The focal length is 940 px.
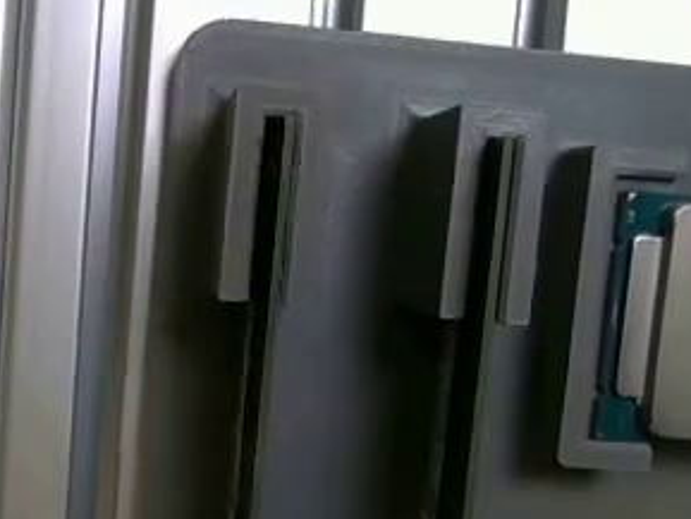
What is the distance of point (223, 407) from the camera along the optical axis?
17.9 cm

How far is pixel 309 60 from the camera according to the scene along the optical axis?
17.6 cm

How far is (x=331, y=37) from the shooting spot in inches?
6.98

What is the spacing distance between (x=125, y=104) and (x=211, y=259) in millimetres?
34

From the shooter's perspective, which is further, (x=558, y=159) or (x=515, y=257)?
(x=558, y=159)

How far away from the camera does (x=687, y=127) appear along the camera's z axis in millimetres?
192

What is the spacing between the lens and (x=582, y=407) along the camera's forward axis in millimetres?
178

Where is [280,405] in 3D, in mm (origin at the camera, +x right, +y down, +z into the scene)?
(-12, 27, 175)

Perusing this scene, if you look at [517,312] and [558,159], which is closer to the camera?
[517,312]

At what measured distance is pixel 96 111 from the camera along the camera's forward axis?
6.97 inches

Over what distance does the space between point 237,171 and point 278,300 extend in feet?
0.073

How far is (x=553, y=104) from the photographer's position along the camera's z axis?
18.6 cm

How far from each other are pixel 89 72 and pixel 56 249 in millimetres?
34

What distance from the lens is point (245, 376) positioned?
0.170 m

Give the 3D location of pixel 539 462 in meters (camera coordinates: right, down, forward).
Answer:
(0.036, 0.039, 0.187)

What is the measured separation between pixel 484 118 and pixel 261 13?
50 millimetres

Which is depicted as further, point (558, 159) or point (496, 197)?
point (558, 159)

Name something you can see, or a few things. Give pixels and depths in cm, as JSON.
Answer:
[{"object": "thin dark strip", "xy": [252, 422], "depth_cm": 16.8}, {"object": "grey holder", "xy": [352, 347], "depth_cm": 17.8}]
